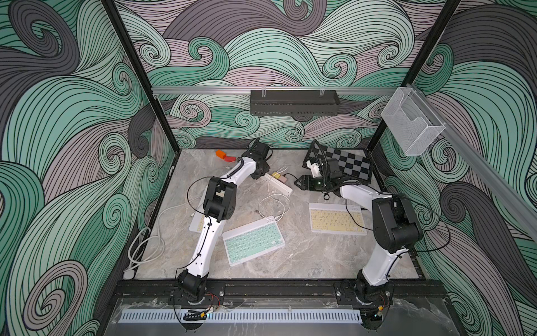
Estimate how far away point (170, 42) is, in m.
0.83
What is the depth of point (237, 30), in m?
0.80
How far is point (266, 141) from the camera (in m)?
1.24
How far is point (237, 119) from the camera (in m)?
1.13
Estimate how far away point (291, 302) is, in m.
0.73
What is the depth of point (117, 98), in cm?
78.6
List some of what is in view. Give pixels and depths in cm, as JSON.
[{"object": "white power strip cord", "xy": [128, 274], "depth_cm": 79.4}, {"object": "black checkered board", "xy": [356, 165], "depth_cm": 110.9}, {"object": "white slotted cable duct", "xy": [126, 316], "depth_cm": 70.9}, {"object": "black base rail", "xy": [283, 289], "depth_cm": 77.0}]
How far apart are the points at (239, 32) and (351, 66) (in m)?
0.51
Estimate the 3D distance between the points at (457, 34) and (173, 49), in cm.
106.8
